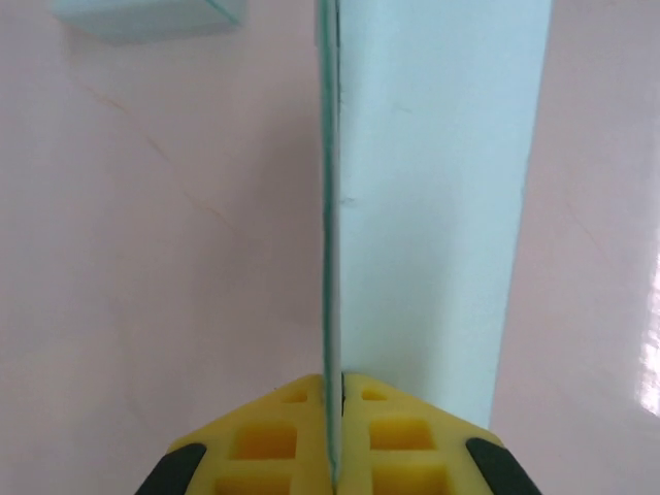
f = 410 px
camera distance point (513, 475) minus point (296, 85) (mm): -186
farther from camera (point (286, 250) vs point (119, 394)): point (119, 394)
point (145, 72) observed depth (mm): 268
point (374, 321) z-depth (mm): 97
